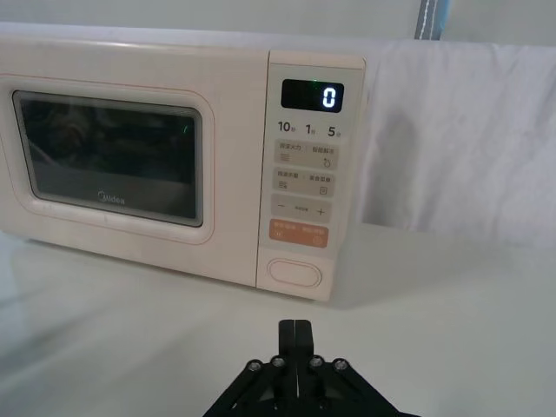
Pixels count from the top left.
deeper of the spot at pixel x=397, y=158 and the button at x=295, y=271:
spot at pixel x=397, y=158
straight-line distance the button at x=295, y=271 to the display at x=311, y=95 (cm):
17
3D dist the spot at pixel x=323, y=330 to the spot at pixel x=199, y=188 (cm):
19
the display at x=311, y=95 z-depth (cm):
29
